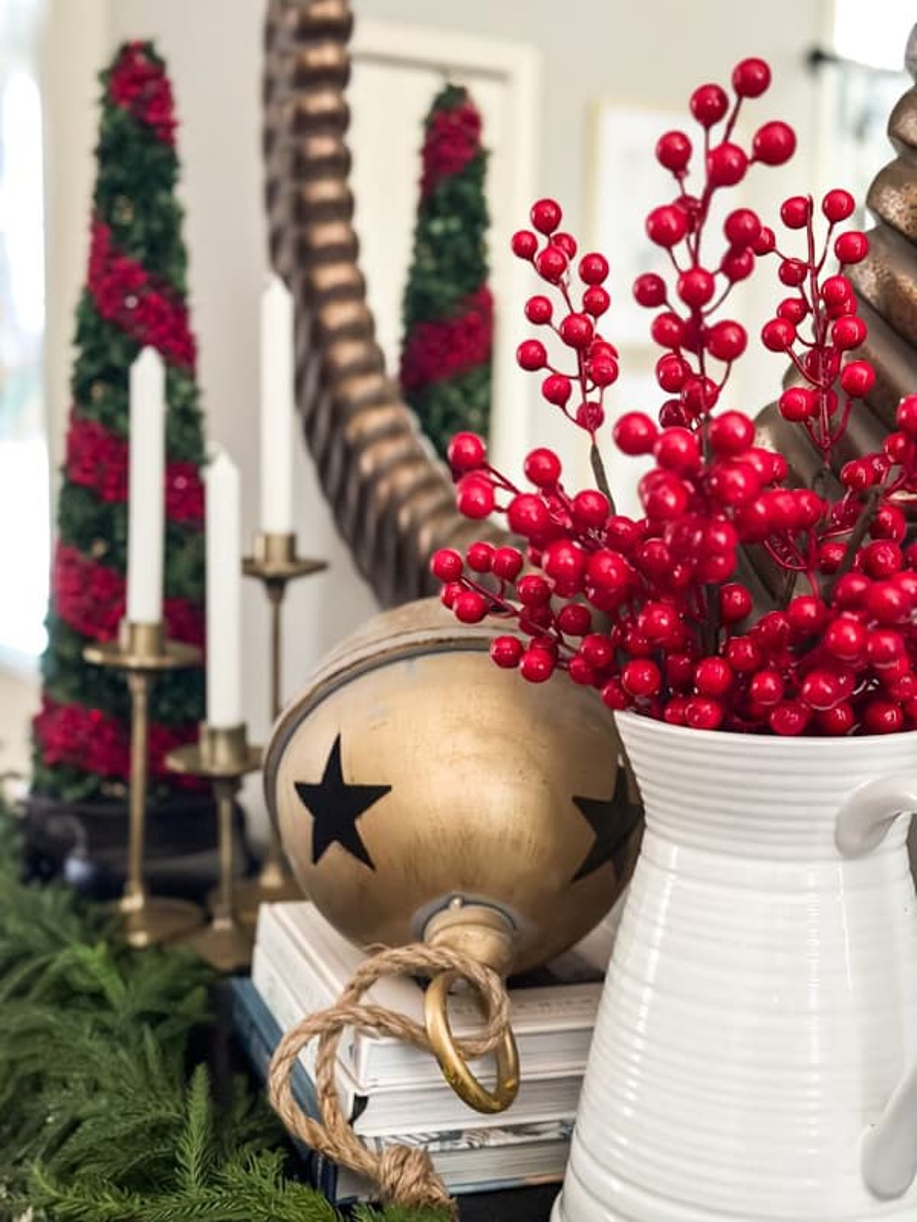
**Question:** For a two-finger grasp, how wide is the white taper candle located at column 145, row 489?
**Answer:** 24 millimetres

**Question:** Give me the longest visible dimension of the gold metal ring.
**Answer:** 69 millimetres

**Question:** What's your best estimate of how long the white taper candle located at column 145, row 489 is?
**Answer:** 191 millimetres

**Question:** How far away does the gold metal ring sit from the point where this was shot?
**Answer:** 1090 millimetres

